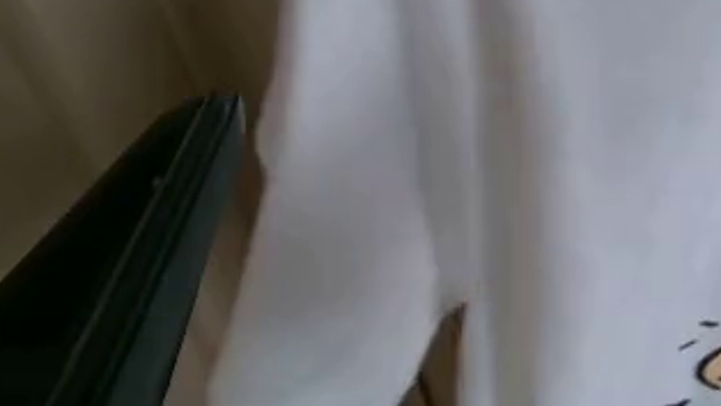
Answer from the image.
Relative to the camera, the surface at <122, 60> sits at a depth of 668 mm.
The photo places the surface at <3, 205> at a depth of 740 mm.
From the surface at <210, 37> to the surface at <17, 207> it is 249 mm.
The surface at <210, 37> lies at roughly 678 mm from the camera.
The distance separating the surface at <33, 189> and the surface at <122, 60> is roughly 161 mm.
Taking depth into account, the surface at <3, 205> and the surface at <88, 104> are 141 mm apart.
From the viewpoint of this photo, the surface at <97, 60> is 657 mm away.
